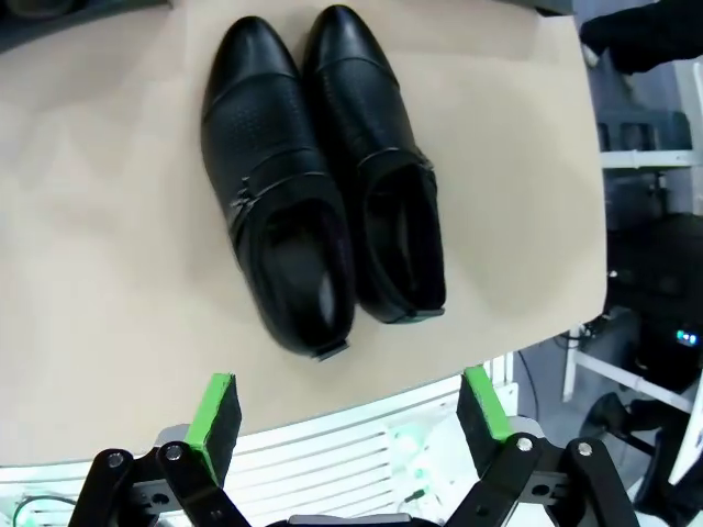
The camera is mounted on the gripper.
Is pixel (319,385) at less than 500 millimeters from the camera?
yes
Which one is closer up, pixel (45,437) or pixel (120,461)?
pixel (120,461)
In this picture, how far from the camera is pixel (274,255)?
253 millimeters
Straight-line distance, pixel (280,246) to pixel (441,57)?
267 millimeters
Pixel (441,57) and pixel (556,387): which is further from the camera?
pixel (556,387)
Report the point-to-point distance between pixel (120,461) and pixel (45,437).
330 millimeters
What distance is pixel (280,246) from the camera at?
254 millimeters
Next, the distance between pixel (556,387) and pixel (319,385).
1768 millimeters
